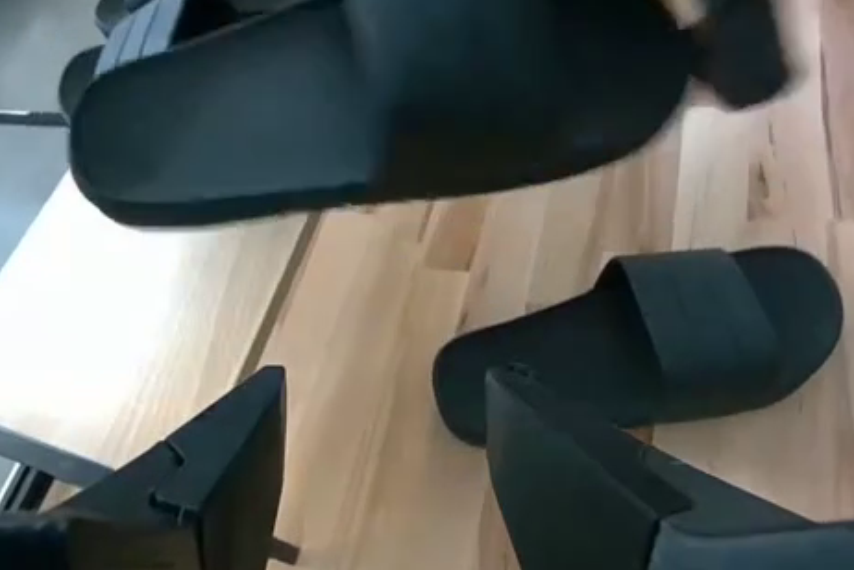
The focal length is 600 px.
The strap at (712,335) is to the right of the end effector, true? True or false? true
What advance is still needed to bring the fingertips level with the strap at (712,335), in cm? about 20.5 cm
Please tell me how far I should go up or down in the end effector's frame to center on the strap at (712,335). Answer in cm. 7.8 cm down
